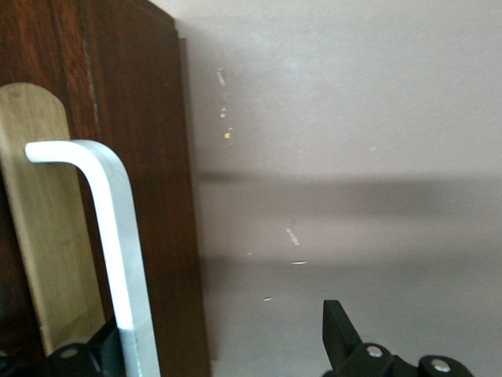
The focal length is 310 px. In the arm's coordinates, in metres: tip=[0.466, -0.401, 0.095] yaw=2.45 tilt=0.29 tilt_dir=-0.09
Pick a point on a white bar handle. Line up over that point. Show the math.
White bar handle: pixel (102, 166)
Spot straight below the gripper: (270, 234)
Offset right in the picture ~ -0.035 m
Offset up in the picture ~ 0.083 m
Picture right, in the arm's axes = (cos(yaw), sin(yaw)) = (cos(2.45), sin(2.45)) = (-0.770, 0.638)
Picture up, in the arm's axes = (-sin(yaw), cos(yaw)) = (-0.638, -0.770)
Move = offset right * picture right + offset up * picture up = -0.035 * (-0.770, 0.638) + 0.083 * (-0.638, -0.770) = (-0.026, -0.086) m
Goal = tip + move = (0.466, -0.401) + (-0.026, -0.086) = (0.440, -0.487) m
Distance to move = sqrt((-0.026)**2 + (-0.086)**2) = 0.090 m
Already lined up (within 0.02 m)? 0.090 >= 0.02, so no
